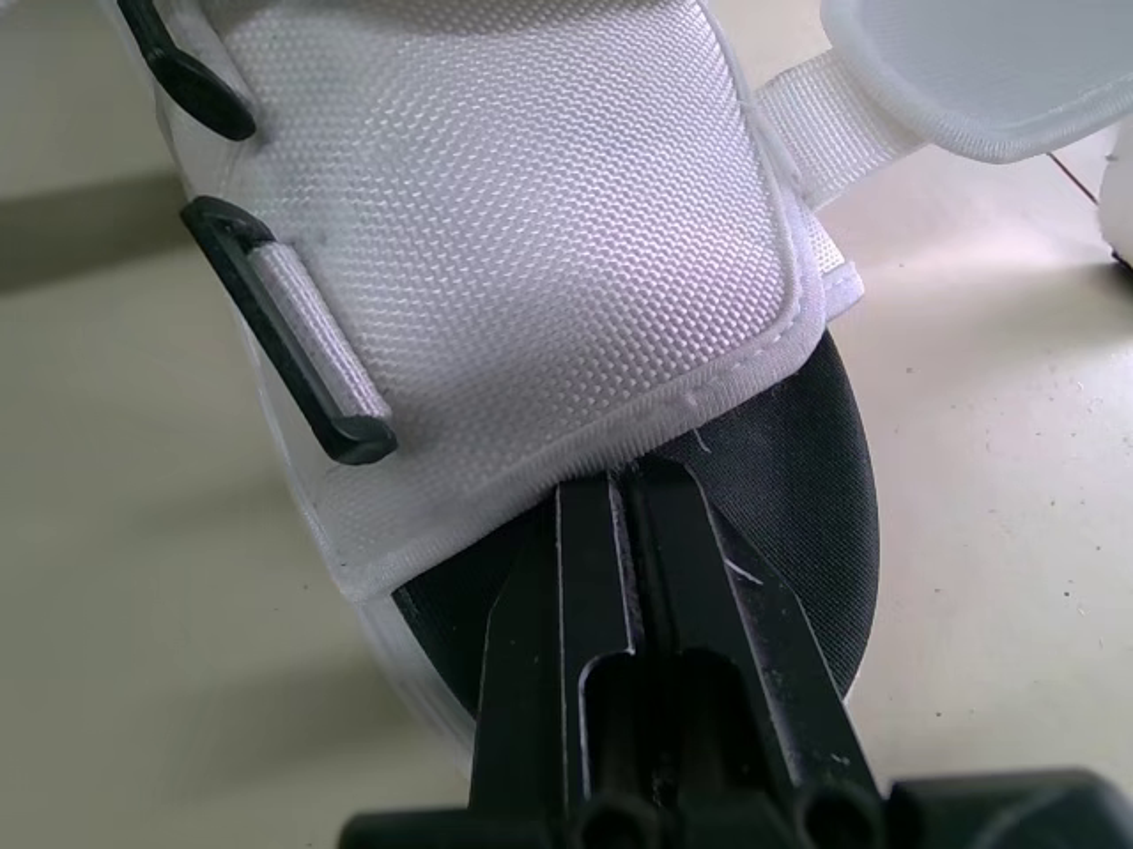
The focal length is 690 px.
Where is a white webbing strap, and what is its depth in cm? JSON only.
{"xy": [832, 137], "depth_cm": 11.2}
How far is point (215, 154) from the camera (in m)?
0.095
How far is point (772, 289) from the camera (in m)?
0.097
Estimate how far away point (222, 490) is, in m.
0.126
